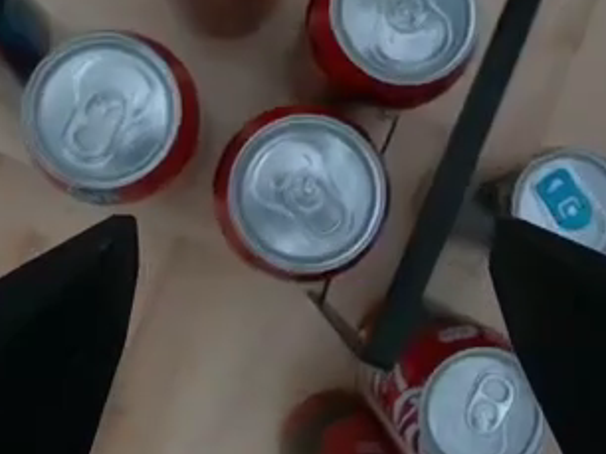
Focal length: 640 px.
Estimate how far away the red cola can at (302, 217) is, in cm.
22.2
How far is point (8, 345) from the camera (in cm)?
6.3
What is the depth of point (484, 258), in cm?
39.0
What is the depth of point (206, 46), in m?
0.352
